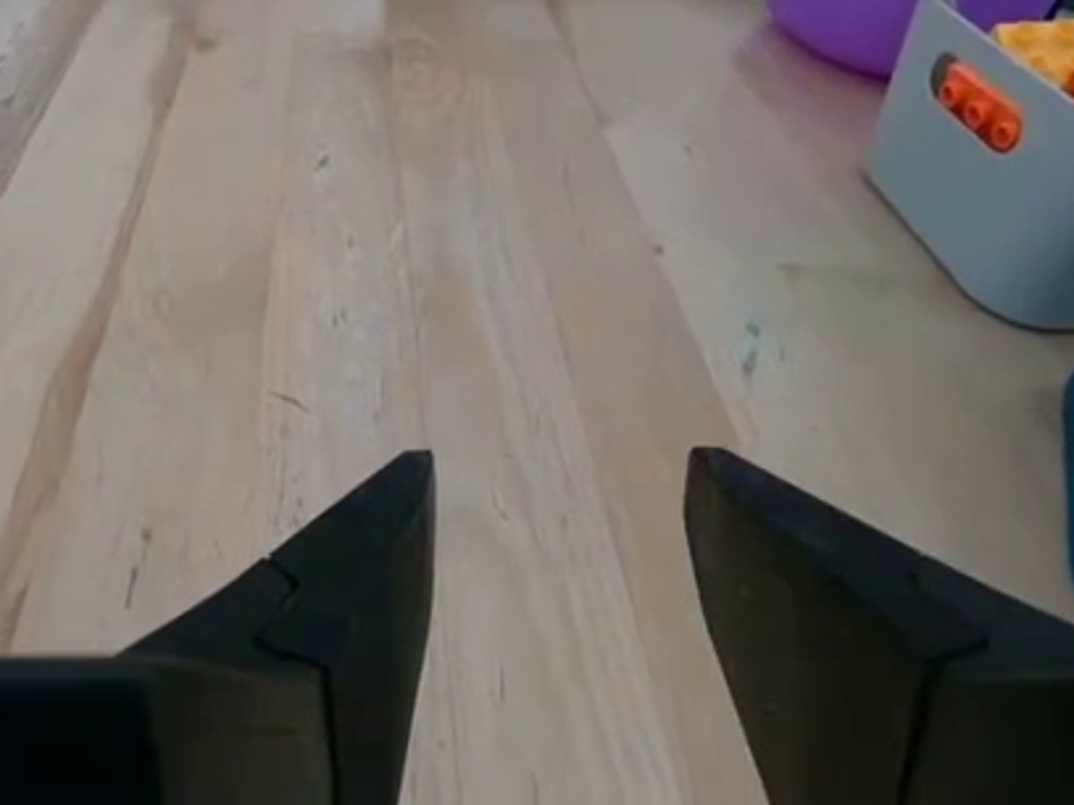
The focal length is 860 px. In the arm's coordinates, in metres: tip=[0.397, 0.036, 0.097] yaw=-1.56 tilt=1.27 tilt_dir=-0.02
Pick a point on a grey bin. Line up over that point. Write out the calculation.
Grey bin: at (1035, 217)
Spot straight below the gripper: below the picture
Offset right in the picture ≈ 0.187 m
Offset up in the picture ≈ 0.180 m
Picture right, in the arm's axes = (cos(yaw), sin(yaw)) = (cos(-1.56), sin(-1.56)) = (0.011, -1.000)
Picture up, in the arm's axes = (-sin(yaw), cos(yaw)) = (1.000, 0.011)
Move = offset right * picture right + offset up * picture up = 0.187 * (0.011, -1.000) + 0.180 * (1.000, 0.011) = (0.182, -0.185) m
New position = tip + move = (0.397, 0.036) + (0.182, -0.185) = (0.579, -0.149) m
Distance to move = sqrt(0.182^2 + (-0.185)^2) = 0.260 m
Lined up before moving (within 0.02 m)? 0.260 >= 0.02, so no
